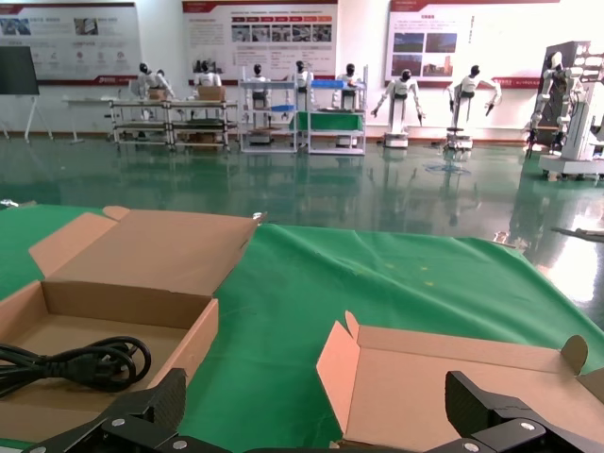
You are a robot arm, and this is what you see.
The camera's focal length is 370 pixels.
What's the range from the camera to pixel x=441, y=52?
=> It's 489.4cm away.
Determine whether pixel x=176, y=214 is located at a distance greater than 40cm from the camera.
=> Yes.
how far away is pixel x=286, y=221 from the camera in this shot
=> Approximately 284.4cm.
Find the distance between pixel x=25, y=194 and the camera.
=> Roughly 326.0cm.
